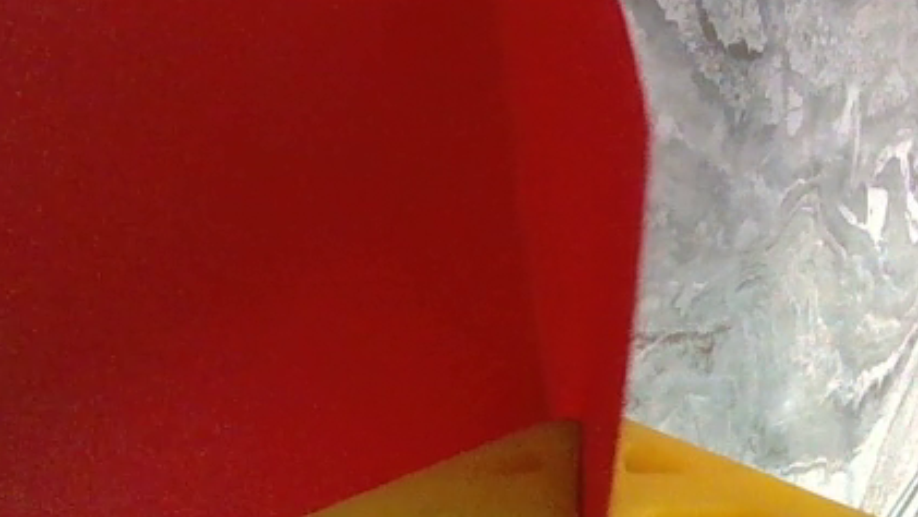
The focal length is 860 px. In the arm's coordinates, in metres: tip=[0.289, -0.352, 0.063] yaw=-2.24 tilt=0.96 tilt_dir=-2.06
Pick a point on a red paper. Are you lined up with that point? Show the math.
Red paper: pixel (254, 206)
Going straight down, the gripper lands at: (333, 349)
Offset right in the picture ~ -0.009 m
Offset up in the picture ~ 0.022 m
Picture right, in the arm's axes = (cos(yaw), sin(yaw)) = (cos(-2.24), sin(-2.24)) = (-0.620, -0.784)
Picture up, in the arm's axes = (-sin(yaw), cos(yaw)) = (0.784, -0.620)
Move = offset right * picture right + offset up * picture up = -0.009 * (-0.620, -0.784) + 0.022 * (0.784, -0.620) = (0.023, -0.007) m
Target = tip + move = (0.289, -0.352) + (0.023, -0.007) = (0.312, -0.359) m
Length of the move = sqrt(0.023**2 + (-0.007)**2) = 0.024 m
Lined up (within 0.02 m)? 0.024 >= 0.02, so no
